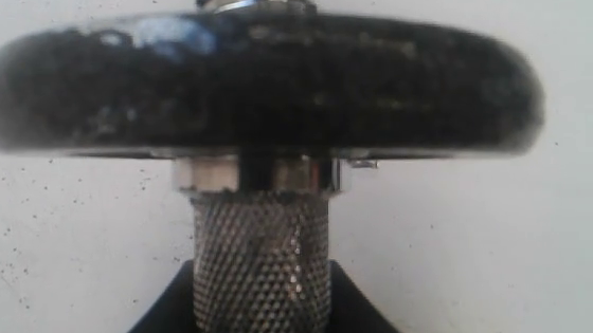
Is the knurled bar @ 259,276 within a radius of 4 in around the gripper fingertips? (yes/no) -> Yes.
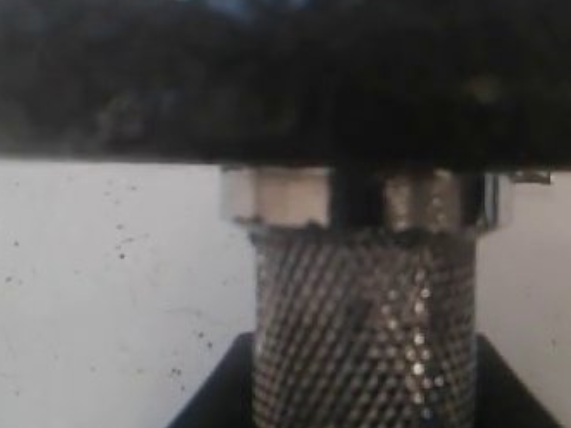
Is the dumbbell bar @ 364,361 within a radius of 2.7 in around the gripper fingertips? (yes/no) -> Yes.
